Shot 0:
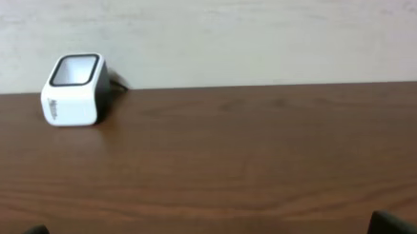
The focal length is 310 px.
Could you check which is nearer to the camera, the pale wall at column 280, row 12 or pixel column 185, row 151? Between the pale wall at column 280, row 12 and pixel column 185, row 151, the lens is nearest to pixel column 185, row 151.
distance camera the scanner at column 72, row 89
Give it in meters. The distance from the camera to the scanner at column 72, row 89 is 0.472 meters.
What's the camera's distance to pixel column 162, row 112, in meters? The estimated depth of pixel column 162, row 112 from the camera is 0.529 meters.
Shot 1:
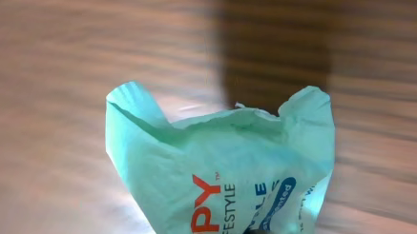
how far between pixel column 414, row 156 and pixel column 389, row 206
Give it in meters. From pixel column 414, row 156 to pixel column 389, row 206 it is 0.024 meters.
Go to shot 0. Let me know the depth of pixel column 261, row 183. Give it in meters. The estimated depth of pixel column 261, row 183 from the camera is 0.358 meters.
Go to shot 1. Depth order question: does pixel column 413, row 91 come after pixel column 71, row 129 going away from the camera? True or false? false
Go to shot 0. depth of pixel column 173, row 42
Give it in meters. In camera coordinates, pixel column 173, row 42 has a depth of 0.573 meters.
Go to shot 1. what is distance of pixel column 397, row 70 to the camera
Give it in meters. The distance between the camera and pixel column 397, row 70 comes out to 0.112 meters.
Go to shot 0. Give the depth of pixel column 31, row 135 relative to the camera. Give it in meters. From the lens, pixel column 31, row 135 is about 0.479 meters away.
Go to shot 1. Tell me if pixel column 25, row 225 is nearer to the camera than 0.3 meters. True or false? true
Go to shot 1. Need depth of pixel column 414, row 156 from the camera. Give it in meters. The depth of pixel column 414, row 156 is 0.119 meters.
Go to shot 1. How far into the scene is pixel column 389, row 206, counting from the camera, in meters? The distance between the camera and pixel column 389, row 206 comes out to 0.127 meters.
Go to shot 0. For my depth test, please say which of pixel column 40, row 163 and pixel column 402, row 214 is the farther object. Of pixel column 40, row 163 and pixel column 402, row 214, the one sitting further away is pixel column 40, row 163.
